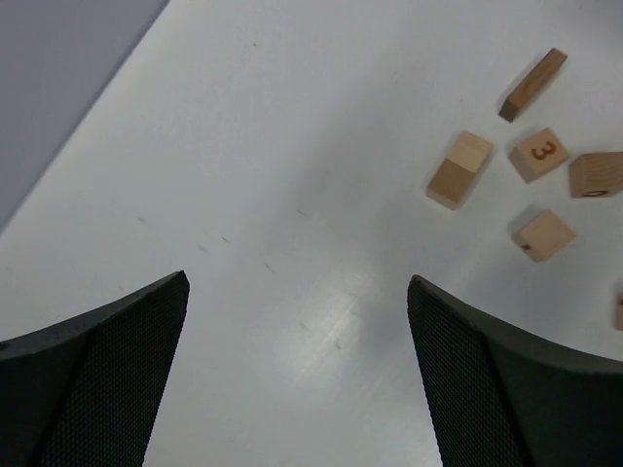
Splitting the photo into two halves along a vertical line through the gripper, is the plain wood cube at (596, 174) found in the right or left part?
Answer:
right
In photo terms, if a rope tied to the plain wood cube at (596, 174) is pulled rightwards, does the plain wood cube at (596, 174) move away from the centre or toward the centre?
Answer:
away from the centre
